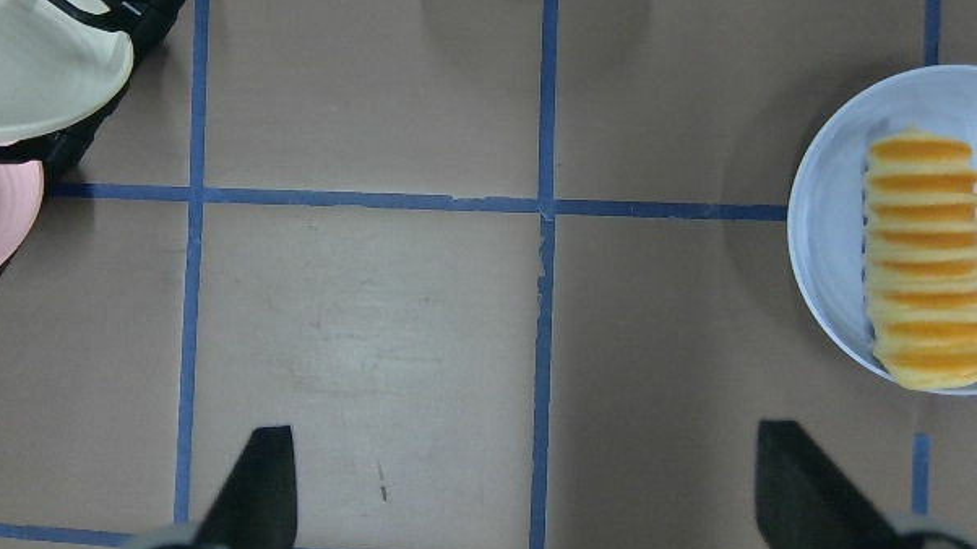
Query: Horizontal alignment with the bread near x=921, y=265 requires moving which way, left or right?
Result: right
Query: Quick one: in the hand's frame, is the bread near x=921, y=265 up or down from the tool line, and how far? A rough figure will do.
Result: down 0.03 metres
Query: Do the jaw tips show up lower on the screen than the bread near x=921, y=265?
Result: yes
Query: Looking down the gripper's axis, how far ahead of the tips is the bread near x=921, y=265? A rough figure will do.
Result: approx. 0.27 metres
